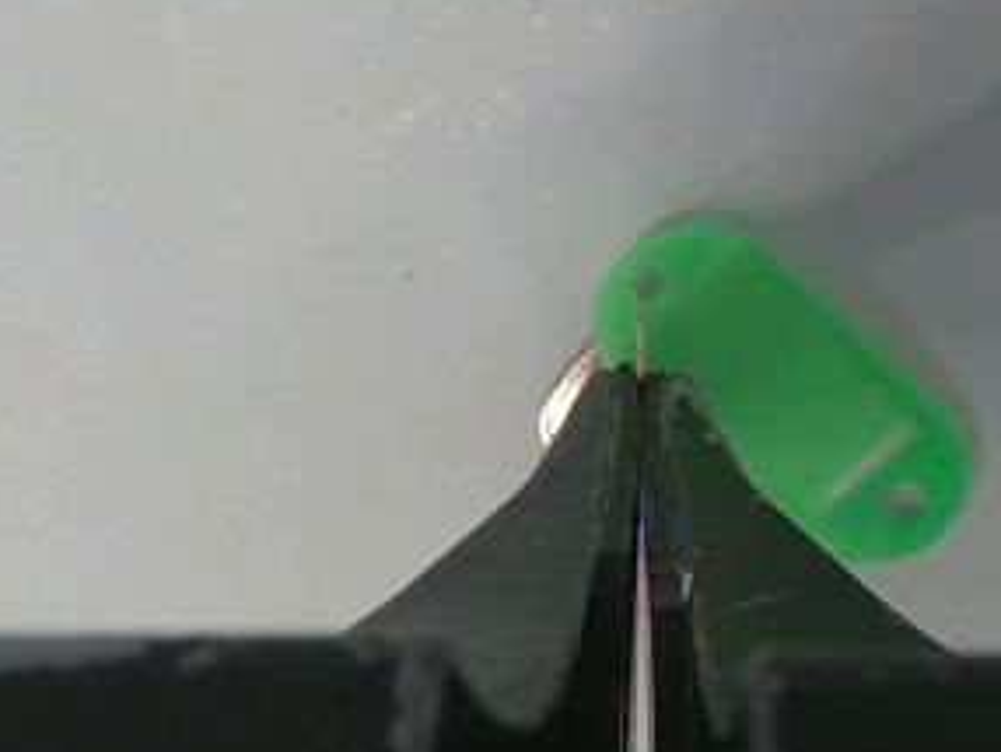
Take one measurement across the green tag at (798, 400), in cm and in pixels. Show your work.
Physical size ≈ 4.8 cm
Opposite edges: (625, 255), (947, 525)
Size in pixels = √((947 - 625)² + (525 - 255)²) = 420 px
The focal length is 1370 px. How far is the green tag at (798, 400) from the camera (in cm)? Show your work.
Distance = focal length · physical size / size in pixels = 1370 · 4.8 / 420 = 15.7 cm
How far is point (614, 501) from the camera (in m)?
0.104
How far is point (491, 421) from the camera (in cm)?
16.4
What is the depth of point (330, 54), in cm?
15.3
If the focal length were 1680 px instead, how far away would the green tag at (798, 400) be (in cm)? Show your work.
Distance = focal length · physical size / size in pixels = 1680 · 4.8 / 420 = 19.2 cm
